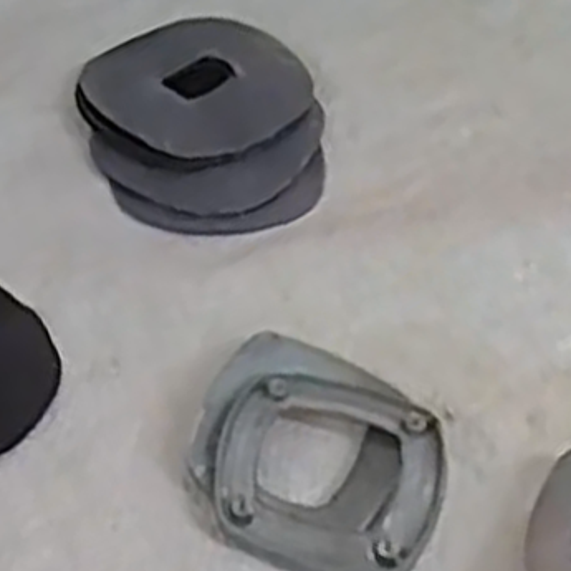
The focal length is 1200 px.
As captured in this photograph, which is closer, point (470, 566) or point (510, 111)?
point (470, 566)

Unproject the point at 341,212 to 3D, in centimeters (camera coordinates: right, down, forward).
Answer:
(1.9, -2.6, 42.3)

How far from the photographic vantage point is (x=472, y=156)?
17.70 inches

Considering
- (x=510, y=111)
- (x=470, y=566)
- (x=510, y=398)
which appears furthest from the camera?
(x=510, y=111)

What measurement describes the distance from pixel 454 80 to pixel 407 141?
4.1 centimetres

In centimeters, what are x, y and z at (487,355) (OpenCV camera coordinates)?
(6.2, 2.1, 38.8)

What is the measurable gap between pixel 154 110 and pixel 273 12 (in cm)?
9.7

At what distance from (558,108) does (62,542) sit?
0.248 metres

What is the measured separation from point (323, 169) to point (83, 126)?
92 mm

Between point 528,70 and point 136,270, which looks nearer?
point 136,270

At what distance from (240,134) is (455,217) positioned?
0.081 meters

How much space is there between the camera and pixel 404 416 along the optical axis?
0.358 m

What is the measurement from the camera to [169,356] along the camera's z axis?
38.2 cm

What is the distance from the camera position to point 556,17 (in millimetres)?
502

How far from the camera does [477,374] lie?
384 mm

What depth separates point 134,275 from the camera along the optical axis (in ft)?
1.322

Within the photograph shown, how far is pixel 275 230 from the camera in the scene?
41.5 cm

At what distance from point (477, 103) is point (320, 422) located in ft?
0.549

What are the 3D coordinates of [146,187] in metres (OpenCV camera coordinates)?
(-0.049, -0.034, 0.418)

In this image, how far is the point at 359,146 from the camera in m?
0.450

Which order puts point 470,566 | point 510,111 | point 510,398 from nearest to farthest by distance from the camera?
point 470,566 → point 510,398 → point 510,111

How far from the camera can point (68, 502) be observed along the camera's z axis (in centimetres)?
34.5

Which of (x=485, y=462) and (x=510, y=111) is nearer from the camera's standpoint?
(x=485, y=462)
